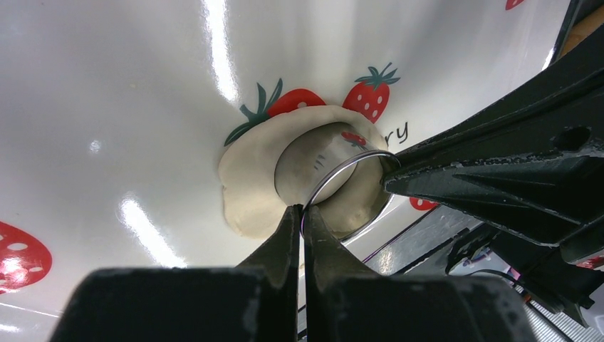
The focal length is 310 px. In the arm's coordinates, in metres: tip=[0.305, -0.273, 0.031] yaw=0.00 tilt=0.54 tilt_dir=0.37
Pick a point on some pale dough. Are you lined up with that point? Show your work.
Pale dough: pixel (254, 206)
Going straight down, the gripper lands at: (291, 195)
Error right in the picture ≈ -0.016 m
Error up in the picture ≈ -0.011 m
Picture right, in the arm's axes = (cos(yaw), sin(yaw)) = (cos(0.00), sin(0.00)) = (1.000, 0.000)
Picture up, in the arm's axes = (-sin(yaw), cos(yaw)) = (0.000, 1.000)
Move = error right × picture right + error up × picture up = -0.016 × (1.000, 0.000) + (-0.011) × (0.000, 1.000) = (-0.016, -0.011) m
Goal = tip + move = (0.305, -0.273) + (-0.016, -0.011) = (0.289, -0.284) m
Length of the move = √((-0.016)² + (-0.011)²) = 0.019 m
Lined up (within 0.02 m)? 0.019 < 0.02, so yes
